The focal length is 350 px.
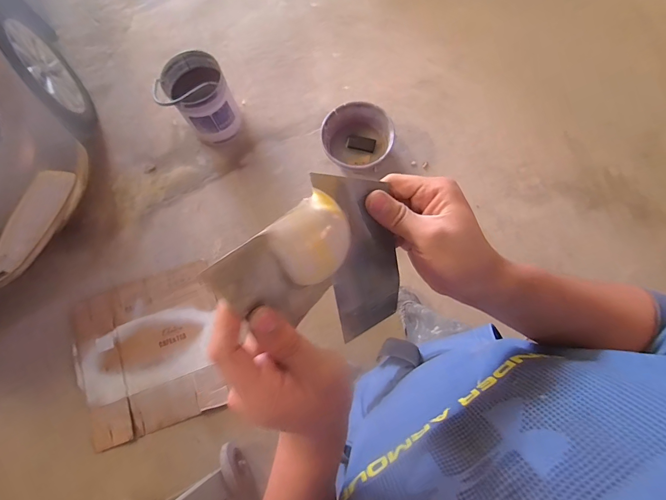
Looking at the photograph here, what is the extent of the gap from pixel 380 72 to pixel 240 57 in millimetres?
809

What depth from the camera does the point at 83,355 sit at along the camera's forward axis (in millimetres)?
1644

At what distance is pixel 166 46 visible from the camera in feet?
6.613

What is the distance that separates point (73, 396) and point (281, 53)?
6.795 feet

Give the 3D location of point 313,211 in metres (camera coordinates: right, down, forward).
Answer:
(-0.014, -0.027, 0.251)

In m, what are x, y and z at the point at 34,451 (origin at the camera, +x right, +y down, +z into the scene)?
(-1.331, 0.900, 1.580)

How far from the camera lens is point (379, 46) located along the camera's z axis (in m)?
2.089

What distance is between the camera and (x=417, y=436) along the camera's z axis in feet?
1.089

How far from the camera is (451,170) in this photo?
1.967 metres

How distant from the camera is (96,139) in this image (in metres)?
1.847

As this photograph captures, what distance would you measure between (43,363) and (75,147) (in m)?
1.012

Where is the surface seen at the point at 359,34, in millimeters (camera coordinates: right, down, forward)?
(159, -1274, 2093)

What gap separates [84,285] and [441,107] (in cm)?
215.7

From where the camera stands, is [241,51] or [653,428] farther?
[241,51]

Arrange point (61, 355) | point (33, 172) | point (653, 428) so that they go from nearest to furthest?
point (653, 428)
point (33, 172)
point (61, 355)

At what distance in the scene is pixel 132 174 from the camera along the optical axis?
1924 millimetres

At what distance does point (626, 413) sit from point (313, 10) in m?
2.435

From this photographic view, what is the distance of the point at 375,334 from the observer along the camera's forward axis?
61.95 inches

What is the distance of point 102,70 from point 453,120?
1.999m

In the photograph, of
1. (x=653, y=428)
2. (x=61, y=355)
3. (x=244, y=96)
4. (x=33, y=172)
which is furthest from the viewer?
(x=244, y=96)

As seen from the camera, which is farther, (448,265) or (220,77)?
(220,77)

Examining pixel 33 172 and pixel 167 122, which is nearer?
pixel 33 172

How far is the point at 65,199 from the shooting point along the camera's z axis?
152.3 centimetres
